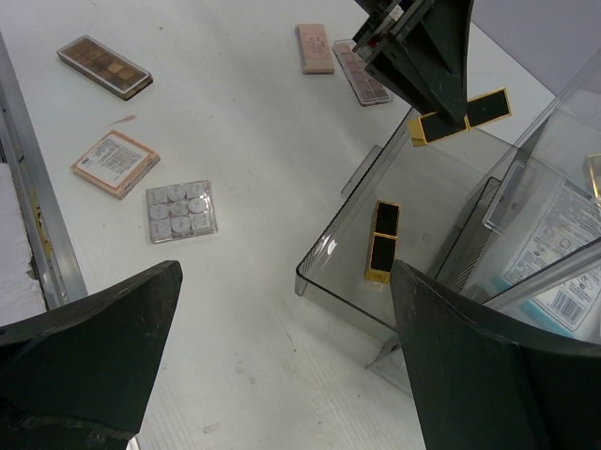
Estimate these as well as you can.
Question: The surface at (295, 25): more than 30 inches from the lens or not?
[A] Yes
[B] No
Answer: B

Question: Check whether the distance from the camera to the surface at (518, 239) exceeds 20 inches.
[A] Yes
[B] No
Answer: B

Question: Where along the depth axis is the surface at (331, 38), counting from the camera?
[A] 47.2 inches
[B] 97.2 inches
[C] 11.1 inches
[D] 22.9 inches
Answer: D

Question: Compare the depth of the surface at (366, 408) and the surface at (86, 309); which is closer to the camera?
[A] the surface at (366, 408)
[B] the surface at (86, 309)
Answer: B

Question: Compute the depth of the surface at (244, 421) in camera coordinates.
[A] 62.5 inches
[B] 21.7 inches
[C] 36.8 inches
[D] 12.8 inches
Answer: D

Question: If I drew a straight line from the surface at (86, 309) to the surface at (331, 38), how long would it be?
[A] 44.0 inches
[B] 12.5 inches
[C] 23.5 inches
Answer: C

